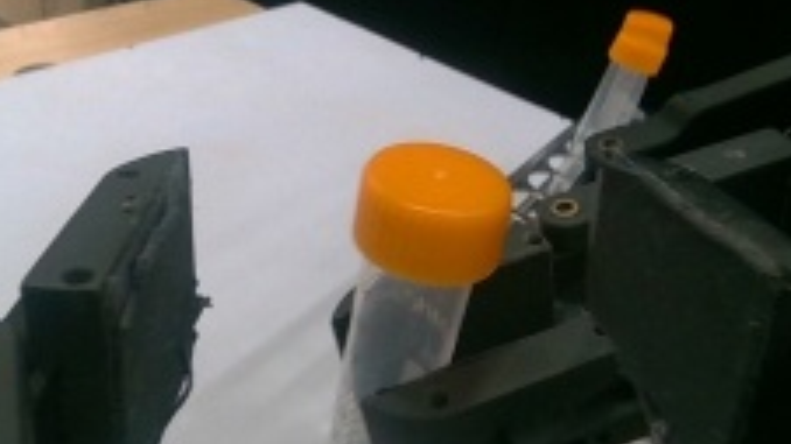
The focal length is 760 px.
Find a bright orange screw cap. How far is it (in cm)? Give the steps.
Pixel: (435, 190)
Edges: (361, 199), (505, 228)
Apparent size = √((505 − 361)² + (228 − 199)²) = 147 px
Real size ≈ 1.9 cm
Depth = focal length × real size ÷ apparent size = 760 × 1.9 ÷ 147 = 9.8 cm
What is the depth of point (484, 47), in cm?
119.7
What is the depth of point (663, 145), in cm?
15.1
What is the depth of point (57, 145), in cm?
39.9
